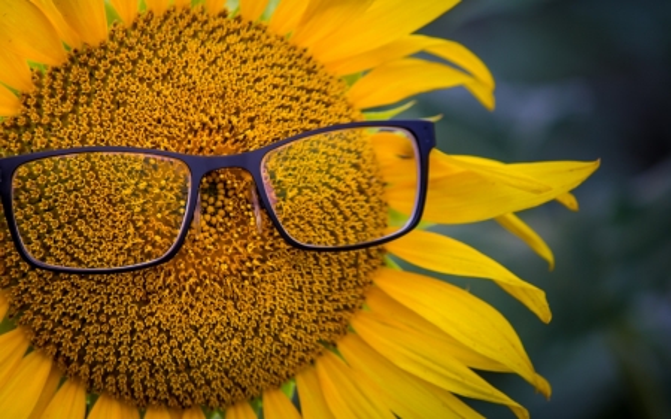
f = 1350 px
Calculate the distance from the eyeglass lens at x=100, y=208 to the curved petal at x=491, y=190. 12.8 cm
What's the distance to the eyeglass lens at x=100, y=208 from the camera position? 39.2 cm
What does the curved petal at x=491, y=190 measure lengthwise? 6.8 cm
